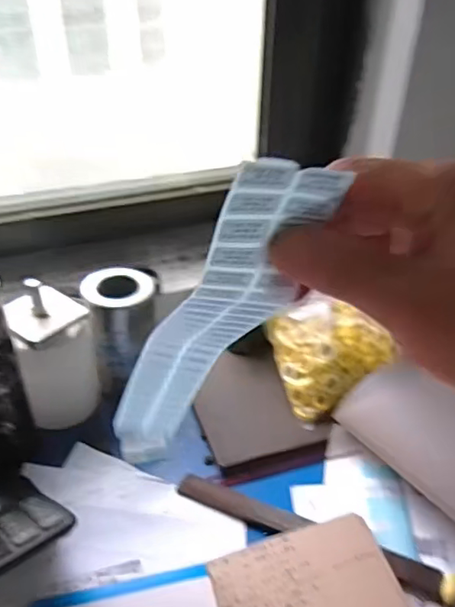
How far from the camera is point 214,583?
45.1cm

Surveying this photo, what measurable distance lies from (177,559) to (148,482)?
9.1cm

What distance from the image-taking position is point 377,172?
213 millimetres

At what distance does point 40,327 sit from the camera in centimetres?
55.8

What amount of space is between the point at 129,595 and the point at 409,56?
641 mm

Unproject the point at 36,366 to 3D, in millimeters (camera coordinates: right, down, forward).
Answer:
(-183, 64, 559)

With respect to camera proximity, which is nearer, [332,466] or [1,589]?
[1,589]

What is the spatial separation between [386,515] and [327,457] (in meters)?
0.084

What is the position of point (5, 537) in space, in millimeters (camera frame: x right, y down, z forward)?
(-170, 180, 426)

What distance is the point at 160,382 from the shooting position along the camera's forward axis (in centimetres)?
37.7

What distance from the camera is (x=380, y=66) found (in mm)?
731

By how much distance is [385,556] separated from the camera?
0.462 meters

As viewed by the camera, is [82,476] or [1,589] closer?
[1,589]

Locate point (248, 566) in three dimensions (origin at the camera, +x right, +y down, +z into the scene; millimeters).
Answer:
(17, 224, 459)

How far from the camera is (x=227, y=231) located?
21.5 centimetres

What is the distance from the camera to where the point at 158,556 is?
480mm

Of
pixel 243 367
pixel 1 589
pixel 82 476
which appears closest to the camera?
pixel 1 589

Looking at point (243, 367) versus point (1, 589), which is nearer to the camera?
point (1, 589)

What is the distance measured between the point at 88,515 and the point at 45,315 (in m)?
0.195

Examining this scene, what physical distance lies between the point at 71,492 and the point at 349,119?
0.584m

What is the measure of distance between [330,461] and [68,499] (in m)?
0.260

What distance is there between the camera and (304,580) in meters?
0.445

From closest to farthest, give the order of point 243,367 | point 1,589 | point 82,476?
point 1,589, point 82,476, point 243,367
